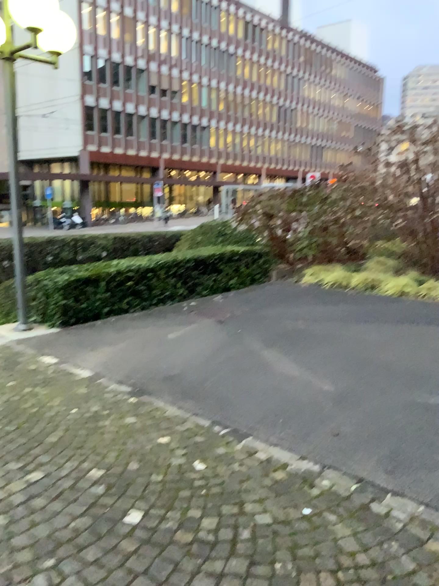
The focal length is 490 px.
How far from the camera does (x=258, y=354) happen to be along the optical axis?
195 inches

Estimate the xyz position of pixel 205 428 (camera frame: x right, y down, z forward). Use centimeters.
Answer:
(-9, 97, 335)

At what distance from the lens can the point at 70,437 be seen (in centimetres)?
322

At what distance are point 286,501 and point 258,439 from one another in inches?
27.0

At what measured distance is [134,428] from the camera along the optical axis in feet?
11.0

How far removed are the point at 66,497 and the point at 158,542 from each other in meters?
0.64

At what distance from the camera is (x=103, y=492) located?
102 inches

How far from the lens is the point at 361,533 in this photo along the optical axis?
2281 mm

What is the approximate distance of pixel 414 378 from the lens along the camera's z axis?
4.34m

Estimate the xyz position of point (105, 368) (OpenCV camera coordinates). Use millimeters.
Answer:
(-1053, 760, 4512)

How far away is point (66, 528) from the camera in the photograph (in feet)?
7.56

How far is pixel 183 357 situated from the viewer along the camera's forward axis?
486 cm

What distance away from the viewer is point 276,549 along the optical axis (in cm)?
216

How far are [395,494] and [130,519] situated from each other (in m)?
1.39

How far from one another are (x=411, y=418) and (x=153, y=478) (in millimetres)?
1920

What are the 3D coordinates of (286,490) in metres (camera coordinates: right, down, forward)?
(0.36, 1.10, 2.62)

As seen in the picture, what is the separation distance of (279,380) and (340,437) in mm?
1090
